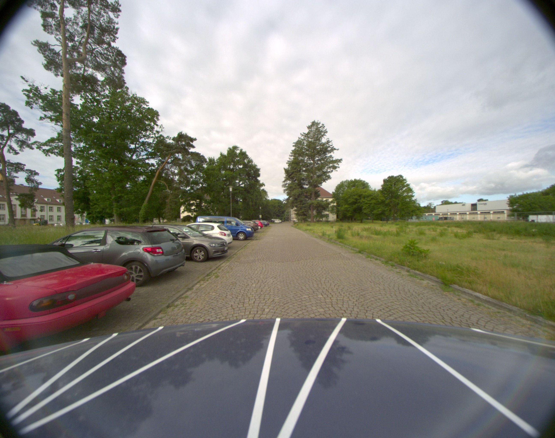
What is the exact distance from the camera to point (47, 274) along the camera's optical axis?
300 centimetres

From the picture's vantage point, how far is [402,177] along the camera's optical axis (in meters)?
45.0

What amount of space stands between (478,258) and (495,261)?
64cm

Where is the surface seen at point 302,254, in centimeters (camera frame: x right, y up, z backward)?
(115, -160, -939)

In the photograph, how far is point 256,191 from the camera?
65.7 metres

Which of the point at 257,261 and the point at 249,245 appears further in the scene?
the point at 249,245

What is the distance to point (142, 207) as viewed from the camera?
3689 cm

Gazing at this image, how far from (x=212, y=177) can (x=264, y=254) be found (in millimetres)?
59215

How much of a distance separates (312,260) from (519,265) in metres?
6.81

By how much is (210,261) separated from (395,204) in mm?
48808

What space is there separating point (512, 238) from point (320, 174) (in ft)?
144

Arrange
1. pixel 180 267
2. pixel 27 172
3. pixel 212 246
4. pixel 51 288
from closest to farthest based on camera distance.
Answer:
pixel 51 288 < pixel 180 267 < pixel 212 246 < pixel 27 172

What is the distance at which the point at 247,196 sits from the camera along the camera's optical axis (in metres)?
62.8

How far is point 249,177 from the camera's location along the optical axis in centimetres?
6958

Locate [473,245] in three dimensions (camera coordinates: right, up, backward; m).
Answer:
(10.99, -1.36, -11.02)

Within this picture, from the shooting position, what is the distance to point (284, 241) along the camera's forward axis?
14.8 m

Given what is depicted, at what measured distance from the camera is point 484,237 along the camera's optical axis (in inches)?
520

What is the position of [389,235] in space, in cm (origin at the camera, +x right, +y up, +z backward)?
(863, -110, -1522)

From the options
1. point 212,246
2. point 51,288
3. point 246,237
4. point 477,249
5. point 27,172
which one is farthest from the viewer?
point 27,172

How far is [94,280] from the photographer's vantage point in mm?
3017

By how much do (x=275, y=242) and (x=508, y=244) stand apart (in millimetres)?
13699

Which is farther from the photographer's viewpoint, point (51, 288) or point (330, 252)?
point (330, 252)

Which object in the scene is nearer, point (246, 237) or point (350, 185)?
point (246, 237)
